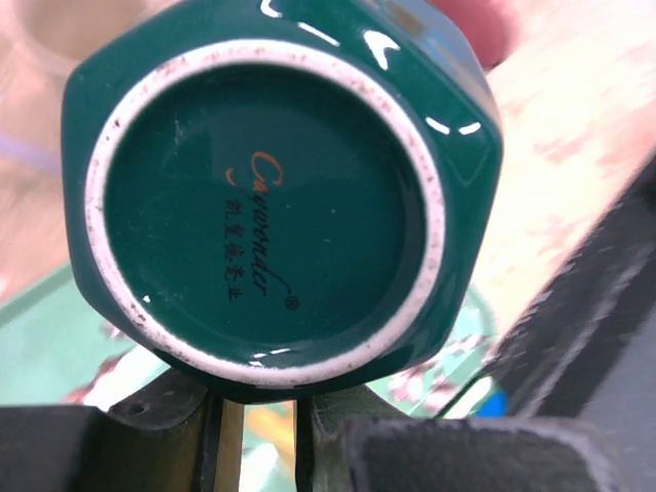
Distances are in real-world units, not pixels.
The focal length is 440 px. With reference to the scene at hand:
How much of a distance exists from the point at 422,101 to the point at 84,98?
0.164ft

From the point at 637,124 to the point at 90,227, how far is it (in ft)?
2.280

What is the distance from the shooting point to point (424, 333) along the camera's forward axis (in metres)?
0.070

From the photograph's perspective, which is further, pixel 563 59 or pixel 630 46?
pixel 630 46

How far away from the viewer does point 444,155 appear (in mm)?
64

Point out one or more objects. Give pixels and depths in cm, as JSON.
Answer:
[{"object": "green mug", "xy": [263, 206], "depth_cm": 6.6}]

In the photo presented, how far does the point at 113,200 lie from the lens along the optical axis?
0.066 meters

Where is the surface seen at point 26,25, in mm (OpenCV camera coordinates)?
(-193, -141, 265)

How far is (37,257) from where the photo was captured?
351mm

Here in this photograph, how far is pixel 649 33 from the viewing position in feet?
2.067

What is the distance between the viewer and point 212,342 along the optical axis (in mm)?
70

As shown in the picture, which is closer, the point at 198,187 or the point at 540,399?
the point at 198,187

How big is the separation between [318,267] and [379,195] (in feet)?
0.047

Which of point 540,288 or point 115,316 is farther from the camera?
point 540,288

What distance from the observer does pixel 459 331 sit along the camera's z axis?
452 millimetres

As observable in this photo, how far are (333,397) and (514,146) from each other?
20.23 inches

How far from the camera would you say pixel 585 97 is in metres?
0.573

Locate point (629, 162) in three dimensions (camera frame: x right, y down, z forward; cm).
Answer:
(37.3, -10.3, 57.3)
